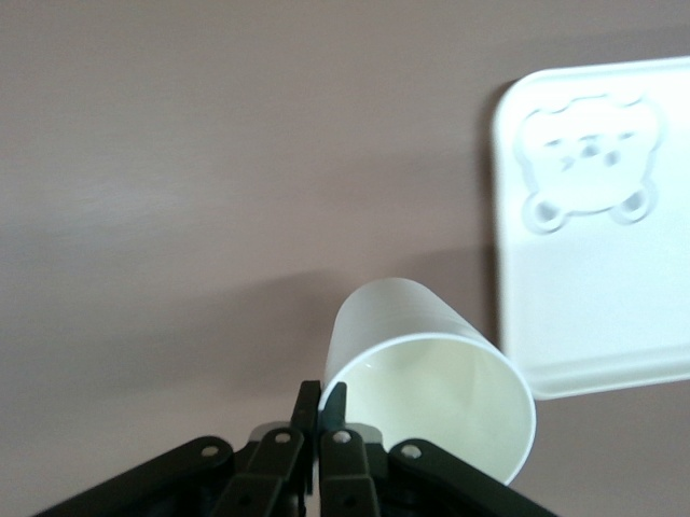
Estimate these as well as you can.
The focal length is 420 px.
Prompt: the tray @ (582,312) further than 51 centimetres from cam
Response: No

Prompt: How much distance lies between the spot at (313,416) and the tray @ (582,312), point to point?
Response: 23.4 centimetres

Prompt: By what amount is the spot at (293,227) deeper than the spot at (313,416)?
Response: 13.3 centimetres

